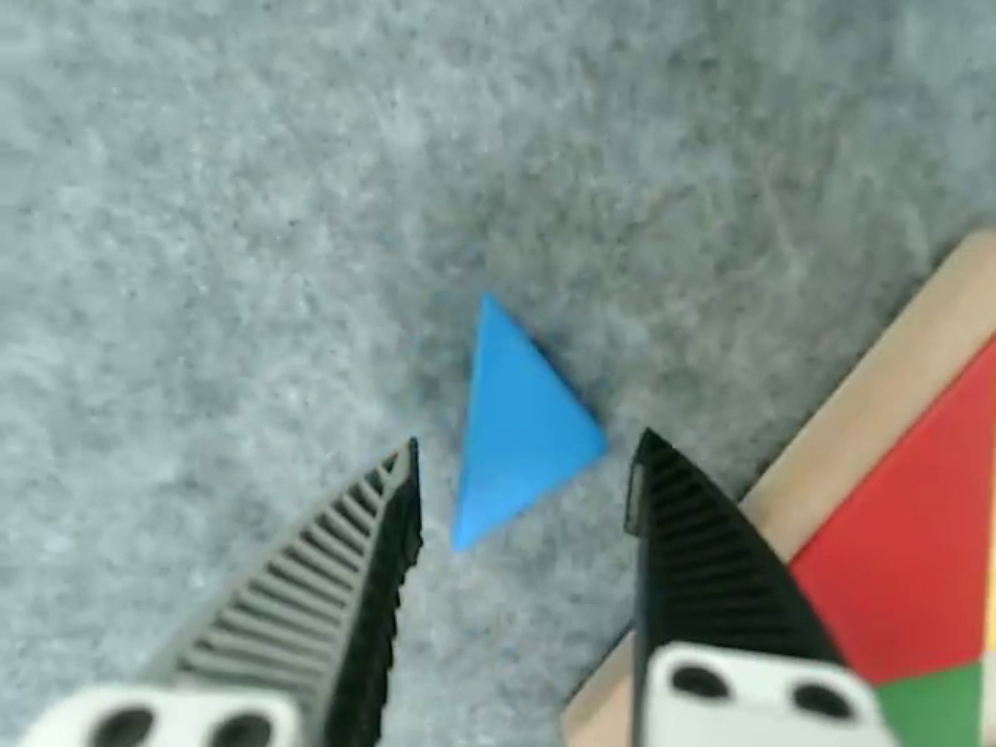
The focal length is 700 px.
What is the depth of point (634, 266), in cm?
11.9
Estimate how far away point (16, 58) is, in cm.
10.3
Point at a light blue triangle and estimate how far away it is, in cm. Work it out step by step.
Position in the image: (522, 422)
Opposite edges: (466, 421), (603, 437)
Size in pixels = √((603 − 466)² + (437 − 421)²) = 138 px
True size ≈ 2.5 cm
Distance from the camera = focal length × true size ÷ size in pixels = 700 × 2.5 ÷ 138 = 12.7 cm
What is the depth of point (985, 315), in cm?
11.5
